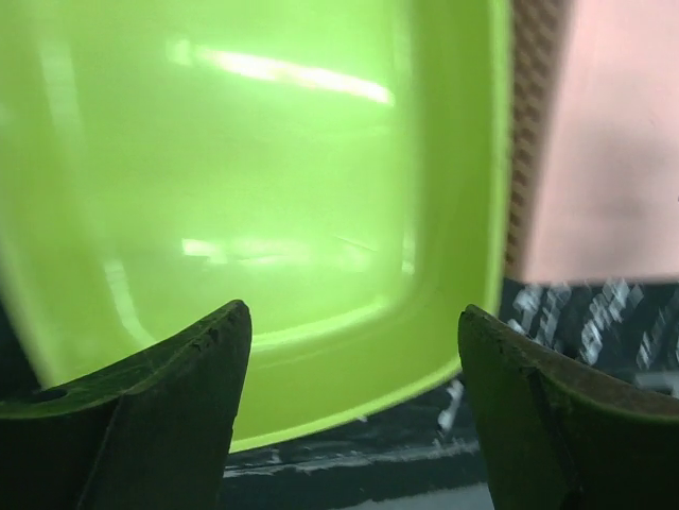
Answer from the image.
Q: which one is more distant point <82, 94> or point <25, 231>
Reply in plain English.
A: Point <82, 94>, by depth.
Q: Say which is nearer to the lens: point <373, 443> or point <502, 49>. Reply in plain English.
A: Point <502, 49>, it seems.
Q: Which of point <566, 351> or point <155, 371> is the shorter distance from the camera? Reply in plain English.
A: point <155, 371>
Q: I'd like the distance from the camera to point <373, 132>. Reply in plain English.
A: Its depth is about 344 millimetres.
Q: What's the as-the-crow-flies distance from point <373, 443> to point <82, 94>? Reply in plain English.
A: roughly 358 millimetres
